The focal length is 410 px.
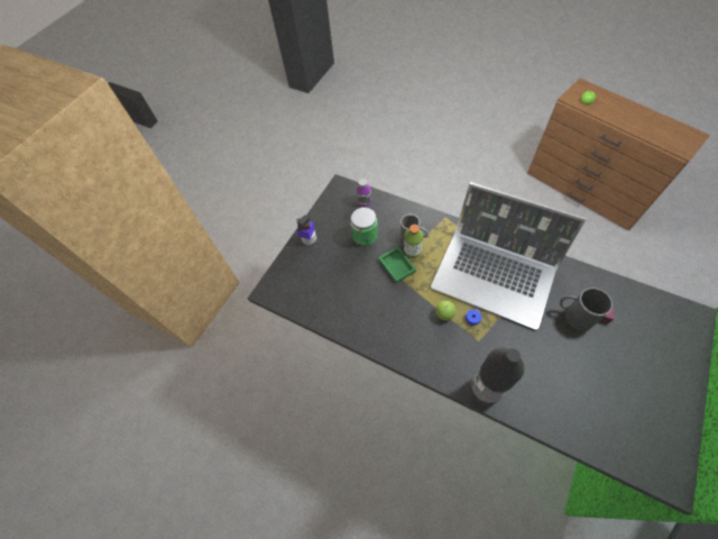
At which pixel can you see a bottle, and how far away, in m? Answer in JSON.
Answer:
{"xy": [413, 241], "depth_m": 1.319}

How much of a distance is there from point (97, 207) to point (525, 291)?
1.43 meters

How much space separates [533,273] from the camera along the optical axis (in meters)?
1.33

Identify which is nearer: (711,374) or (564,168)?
(711,374)

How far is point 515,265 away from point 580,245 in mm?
1258

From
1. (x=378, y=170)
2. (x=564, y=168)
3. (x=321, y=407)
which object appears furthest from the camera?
(x=378, y=170)

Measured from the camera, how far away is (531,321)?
4.093 feet

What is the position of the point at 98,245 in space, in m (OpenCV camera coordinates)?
(-0.912, -0.084, 1.439)

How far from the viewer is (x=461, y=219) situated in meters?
1.37

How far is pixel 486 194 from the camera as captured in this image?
126.7cm

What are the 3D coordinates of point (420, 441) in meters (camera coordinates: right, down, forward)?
(0.280, 0.790, 1.888)

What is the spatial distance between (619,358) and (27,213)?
5.780 ft

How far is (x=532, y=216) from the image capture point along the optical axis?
1244 millimetres

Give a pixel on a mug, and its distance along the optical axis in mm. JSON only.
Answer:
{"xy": [592, 303], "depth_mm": 1236}

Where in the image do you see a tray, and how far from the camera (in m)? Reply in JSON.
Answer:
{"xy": [397, 264], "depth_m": 1.388}

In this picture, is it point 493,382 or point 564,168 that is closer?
point 493,382

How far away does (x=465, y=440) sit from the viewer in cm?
187.8

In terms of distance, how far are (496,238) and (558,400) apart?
20.51 inches

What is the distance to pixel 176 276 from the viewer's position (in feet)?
6.12

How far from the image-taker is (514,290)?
4.272 ft

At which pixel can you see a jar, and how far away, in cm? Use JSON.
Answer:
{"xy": [364, 226], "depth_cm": 134.8}
